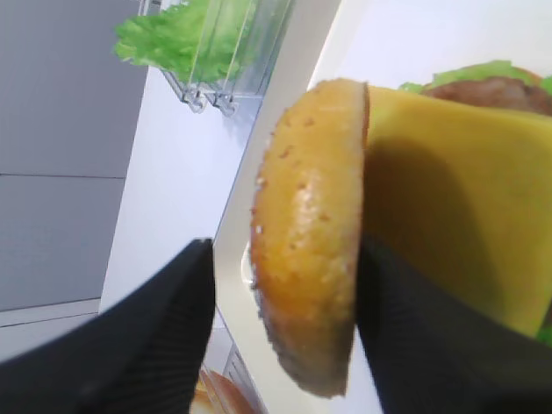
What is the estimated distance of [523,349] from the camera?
0.211ft

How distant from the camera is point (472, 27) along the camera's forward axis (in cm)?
18.5

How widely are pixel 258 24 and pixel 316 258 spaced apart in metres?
0.20

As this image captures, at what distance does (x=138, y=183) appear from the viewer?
58.2cm

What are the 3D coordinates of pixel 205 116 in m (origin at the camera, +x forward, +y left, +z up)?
(0.408, 0.067, 0.087)

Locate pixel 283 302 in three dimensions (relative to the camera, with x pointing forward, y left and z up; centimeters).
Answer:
(10.1, -0.2, -2.2)

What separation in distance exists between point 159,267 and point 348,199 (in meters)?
0.45

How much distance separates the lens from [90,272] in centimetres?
112.0

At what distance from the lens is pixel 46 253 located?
1.01 m

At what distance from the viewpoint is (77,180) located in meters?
0.94

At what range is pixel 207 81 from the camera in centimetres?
26.2

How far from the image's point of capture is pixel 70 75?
788mm

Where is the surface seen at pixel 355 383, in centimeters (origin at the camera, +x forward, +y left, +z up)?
(24.8, -4.5, -9.9)

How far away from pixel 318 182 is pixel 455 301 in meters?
0.04

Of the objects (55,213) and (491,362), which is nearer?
(491,362)

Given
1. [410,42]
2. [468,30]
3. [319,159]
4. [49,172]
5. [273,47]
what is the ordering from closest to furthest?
[319,159], [468,30], [410,42], [273,47], [49,172]

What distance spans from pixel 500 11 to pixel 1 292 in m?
1.15

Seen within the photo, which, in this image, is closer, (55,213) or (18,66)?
(18,66)

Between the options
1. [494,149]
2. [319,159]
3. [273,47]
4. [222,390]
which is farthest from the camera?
[222,390]

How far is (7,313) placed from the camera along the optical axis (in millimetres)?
1062

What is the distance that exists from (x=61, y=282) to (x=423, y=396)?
3.852 ft

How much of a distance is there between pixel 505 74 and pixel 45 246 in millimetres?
1050

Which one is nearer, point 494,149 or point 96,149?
point 494,149
